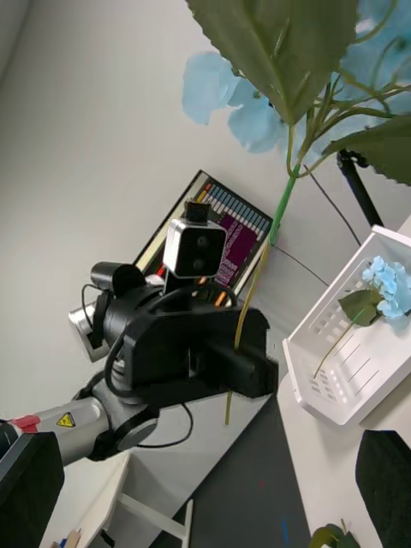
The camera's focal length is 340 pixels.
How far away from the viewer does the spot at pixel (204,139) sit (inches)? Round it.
87 in.
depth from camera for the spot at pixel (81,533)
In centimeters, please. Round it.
268 cm.
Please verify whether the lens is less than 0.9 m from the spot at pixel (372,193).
No.
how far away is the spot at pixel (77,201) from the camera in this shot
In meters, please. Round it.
2.37 m.
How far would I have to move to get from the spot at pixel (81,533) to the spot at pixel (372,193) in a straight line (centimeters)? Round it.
338 cm.
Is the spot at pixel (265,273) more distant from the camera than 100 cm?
Yes.
